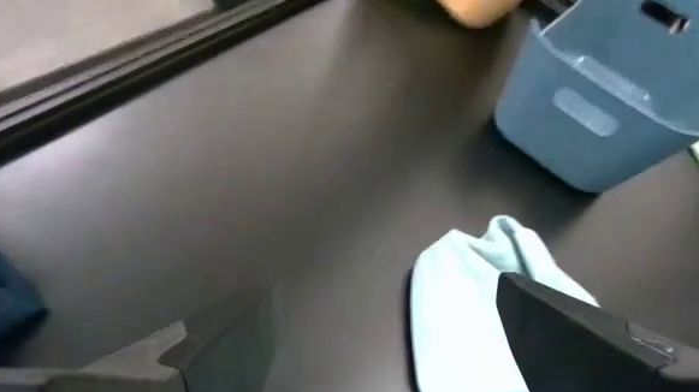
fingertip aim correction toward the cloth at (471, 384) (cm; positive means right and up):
7.1, -14.8
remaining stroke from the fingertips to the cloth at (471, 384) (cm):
12.3
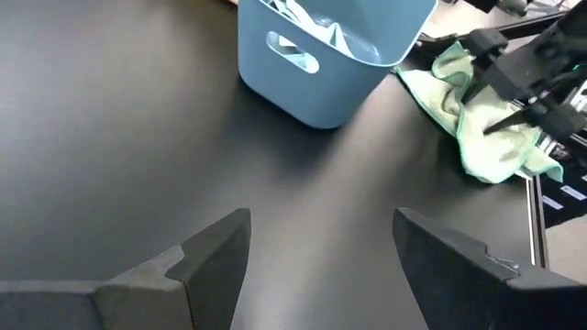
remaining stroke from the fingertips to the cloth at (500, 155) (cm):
29.1
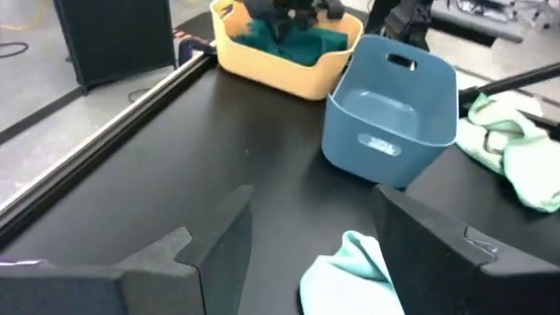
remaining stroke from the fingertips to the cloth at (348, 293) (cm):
16.6
